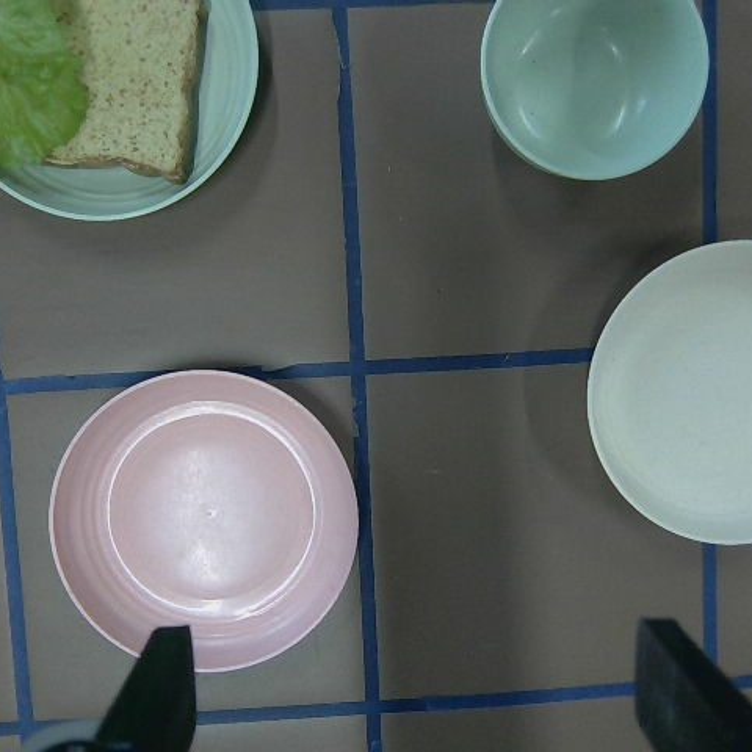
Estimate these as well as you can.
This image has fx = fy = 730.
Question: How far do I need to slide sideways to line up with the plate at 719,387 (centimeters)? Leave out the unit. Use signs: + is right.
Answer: 23.5

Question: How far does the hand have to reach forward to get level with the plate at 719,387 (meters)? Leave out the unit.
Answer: 0.341

